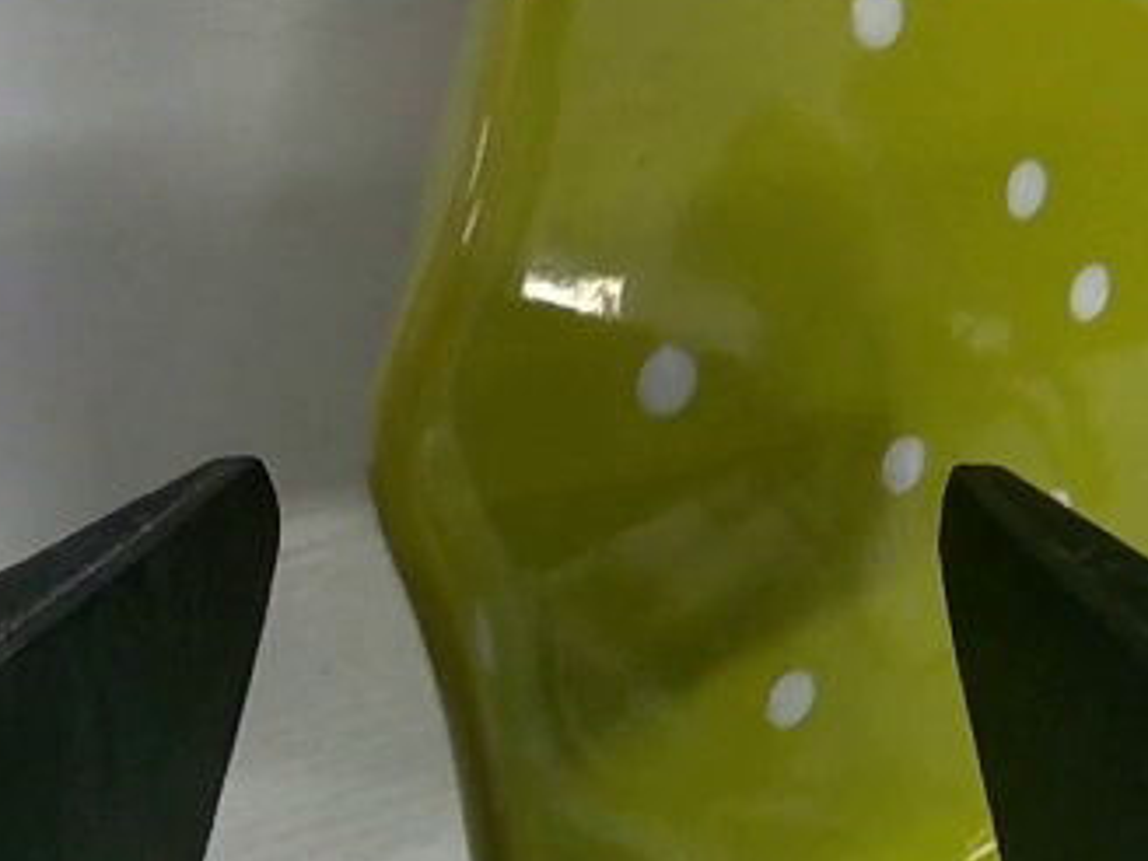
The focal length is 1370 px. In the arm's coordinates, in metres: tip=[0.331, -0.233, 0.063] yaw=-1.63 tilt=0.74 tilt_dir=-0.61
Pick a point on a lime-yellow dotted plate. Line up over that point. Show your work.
Lime-yellow dotted plate: at (1002, 15)
Where the gripper would land: (606, 489)
Offset right in the picture ≈ 0.051 m
Offset up in the picture ≈ 0.049 m
Picture right, in the arm's axes = (cos(yaw), sin(yaw)) = (cos(-1.63), sin(-1.63)) = (-0.059, -0.998)
Picture up, in the arm's axes = (-sin(yaw), cos(yaw)) = (0.998, -0.059)
Move = offset right · picture right + offset up · picture up = 0.051 · (-0.059, -0.998) + 0.049 · (0.998, -0.059) = (0.046, -0.054) m
Target = tip + move = (0.331, -0.233) + (0.046, -0.054) = (0.377, -0.287) m
Distance to move = √(0.046² + (-0.054)²) = 0.071 m
Lined up before moving (within 0.02 m)? 0.071 ≥ 0.02, so no
